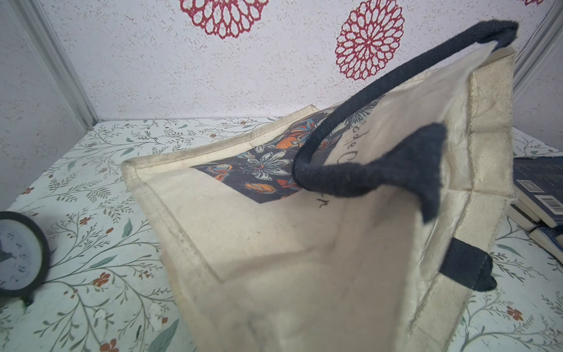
From where the picture was taken, pixel (455, 319) is about 7.4 inches away.
The depth of pixel (478, 311) is 8.6 inches.
When pixel (475, 176) and pixel (139, 149) are compared by distance to the camera, the closer is pixel (475, 176).
